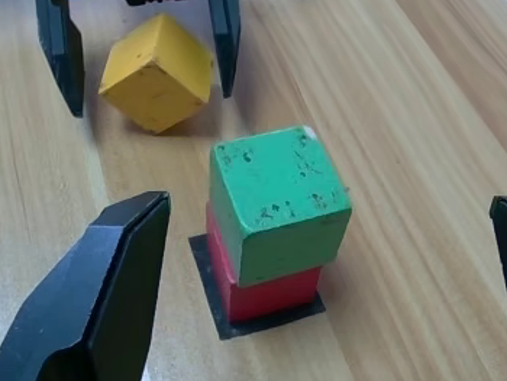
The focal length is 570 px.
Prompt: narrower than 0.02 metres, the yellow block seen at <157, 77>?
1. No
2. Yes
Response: 1. No

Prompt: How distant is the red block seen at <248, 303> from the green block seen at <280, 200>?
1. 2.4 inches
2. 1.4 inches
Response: 1. 2.4 inches

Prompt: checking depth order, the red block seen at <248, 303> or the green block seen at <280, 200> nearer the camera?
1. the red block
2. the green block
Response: 2. the green block

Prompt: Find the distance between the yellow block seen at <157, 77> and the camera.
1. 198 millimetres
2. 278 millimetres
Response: 2. 278 millimetres

